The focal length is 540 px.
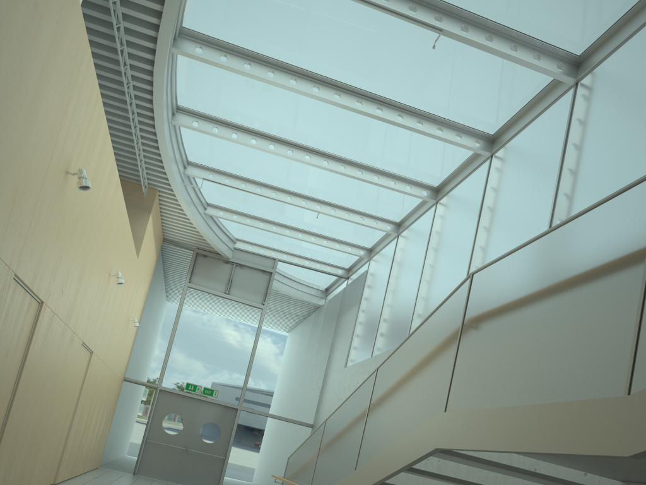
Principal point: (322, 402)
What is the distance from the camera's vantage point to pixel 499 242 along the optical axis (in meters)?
6.80

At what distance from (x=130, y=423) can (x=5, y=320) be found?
8558 mm

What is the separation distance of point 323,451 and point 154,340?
799 centimetres

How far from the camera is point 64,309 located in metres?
5.88

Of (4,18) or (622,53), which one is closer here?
(4,18)

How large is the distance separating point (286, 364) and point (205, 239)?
356cm

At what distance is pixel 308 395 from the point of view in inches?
542

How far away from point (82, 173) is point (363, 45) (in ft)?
12.1

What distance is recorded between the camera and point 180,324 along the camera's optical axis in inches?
513

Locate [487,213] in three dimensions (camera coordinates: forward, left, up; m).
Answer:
(7.31, -2.25, 2.59)

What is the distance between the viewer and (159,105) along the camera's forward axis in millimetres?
7269

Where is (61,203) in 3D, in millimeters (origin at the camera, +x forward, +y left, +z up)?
(4855, 2369, 1805)

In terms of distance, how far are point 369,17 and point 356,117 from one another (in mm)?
1807

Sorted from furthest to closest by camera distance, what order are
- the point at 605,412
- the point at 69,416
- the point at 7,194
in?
the point at 69,416
the point at 7,194
the point at 605,412

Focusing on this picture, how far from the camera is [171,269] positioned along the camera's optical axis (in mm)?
13058

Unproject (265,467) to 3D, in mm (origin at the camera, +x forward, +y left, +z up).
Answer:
(13369, 1424, -1592)

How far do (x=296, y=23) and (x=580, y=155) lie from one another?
3504 millimetres

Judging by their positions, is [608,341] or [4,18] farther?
[4,18]

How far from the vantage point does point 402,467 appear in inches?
157

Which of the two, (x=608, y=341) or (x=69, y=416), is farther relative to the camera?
(x=69, y=416)

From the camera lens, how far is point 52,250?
495 centimetres

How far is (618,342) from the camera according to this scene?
2255 mm

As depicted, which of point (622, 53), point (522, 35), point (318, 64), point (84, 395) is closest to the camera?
point (622, 53)
